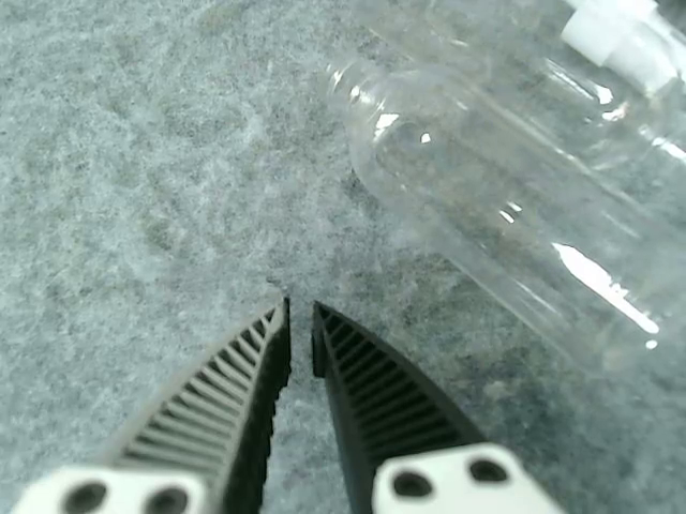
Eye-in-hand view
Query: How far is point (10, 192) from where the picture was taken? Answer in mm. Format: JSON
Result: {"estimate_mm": 170}
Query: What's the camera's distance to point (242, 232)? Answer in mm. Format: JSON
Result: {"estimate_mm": 155}
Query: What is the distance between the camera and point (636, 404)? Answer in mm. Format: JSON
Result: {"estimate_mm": 131}
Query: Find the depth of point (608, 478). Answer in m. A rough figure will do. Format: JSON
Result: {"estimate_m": 0.13}
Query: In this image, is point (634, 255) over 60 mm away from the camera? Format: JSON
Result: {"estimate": true}
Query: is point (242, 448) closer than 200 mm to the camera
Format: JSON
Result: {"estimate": true}
